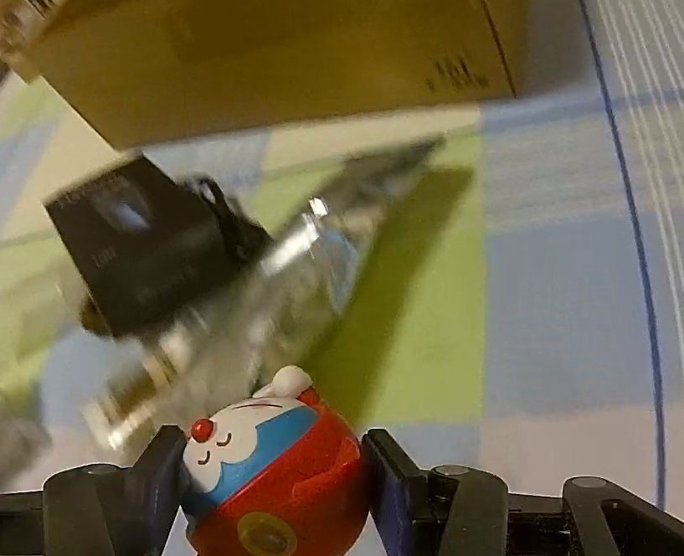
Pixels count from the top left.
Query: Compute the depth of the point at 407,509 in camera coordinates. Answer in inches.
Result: 4 in, roughly.
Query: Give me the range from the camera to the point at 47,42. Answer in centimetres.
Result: The point at 47,42 sits about 39 cm away.
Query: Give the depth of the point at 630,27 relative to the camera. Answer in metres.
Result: 0.34 m from the camera.
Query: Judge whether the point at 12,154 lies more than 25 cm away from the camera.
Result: Yep.
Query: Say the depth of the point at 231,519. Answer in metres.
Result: 0.11 m, roughly.
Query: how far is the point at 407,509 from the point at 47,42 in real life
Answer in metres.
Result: ~0.42 m
